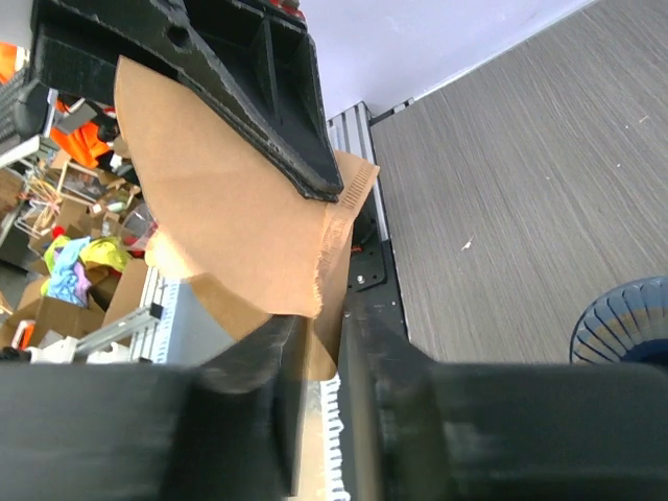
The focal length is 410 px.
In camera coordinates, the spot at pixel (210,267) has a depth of 13 cm.
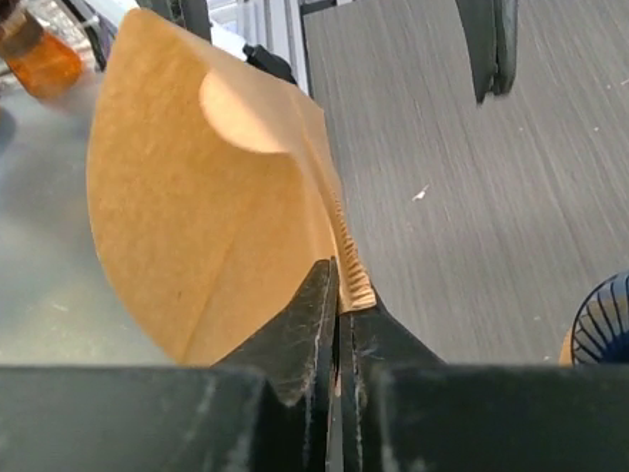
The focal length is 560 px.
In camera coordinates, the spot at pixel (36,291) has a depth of 66 cm.
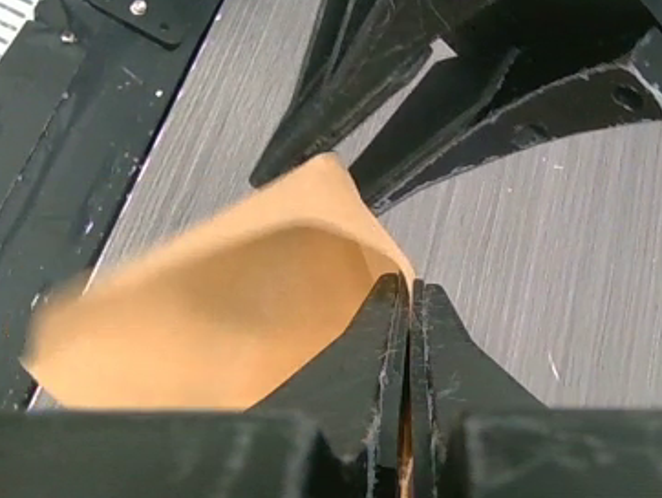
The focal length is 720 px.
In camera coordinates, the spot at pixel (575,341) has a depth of 62 cm.
